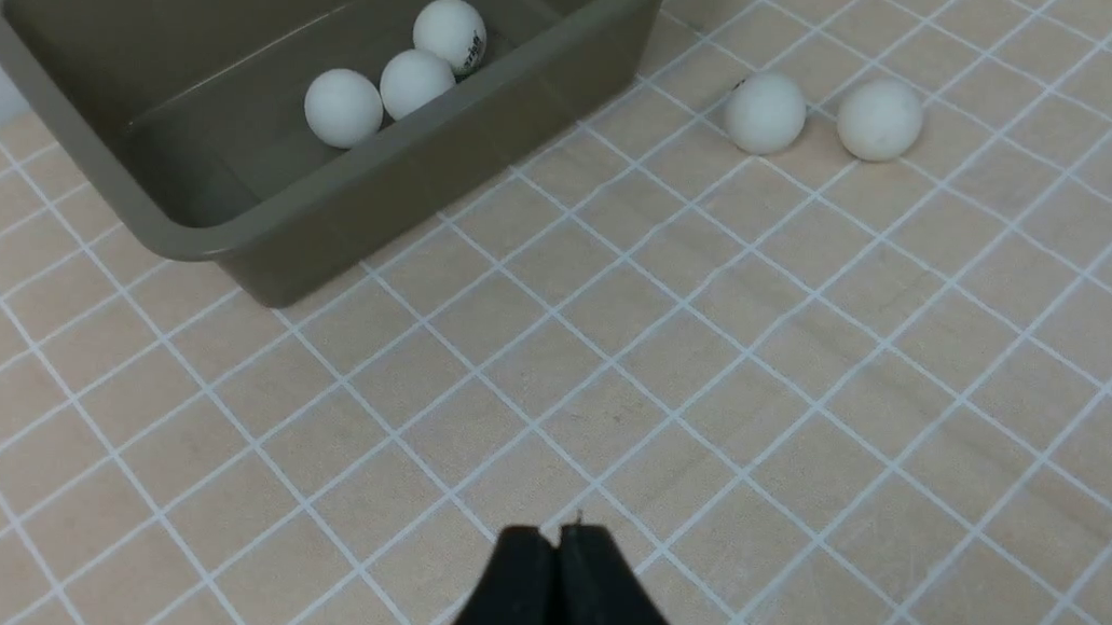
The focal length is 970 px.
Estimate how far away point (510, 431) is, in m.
0.426
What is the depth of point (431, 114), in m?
0.406
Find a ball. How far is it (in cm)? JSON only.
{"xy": [340, 98], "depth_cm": 49.1}
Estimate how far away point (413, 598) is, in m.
0.387
